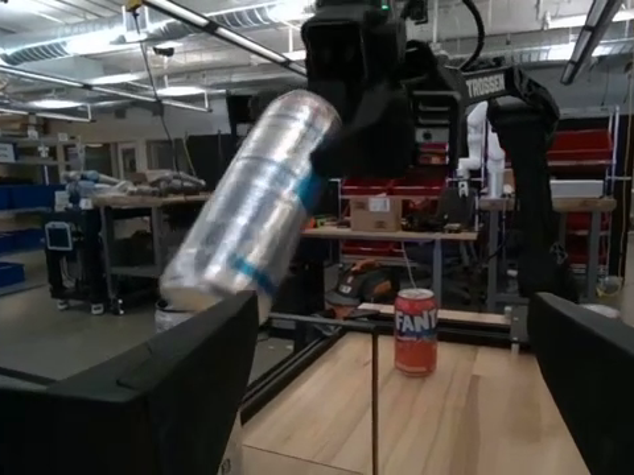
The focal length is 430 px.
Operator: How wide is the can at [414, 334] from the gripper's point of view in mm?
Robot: I'd put it at 63 millimeters.
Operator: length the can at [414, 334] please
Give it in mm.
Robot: My estimate is 129 millimeters.
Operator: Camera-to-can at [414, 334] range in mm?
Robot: 630 millimeters, roughly.
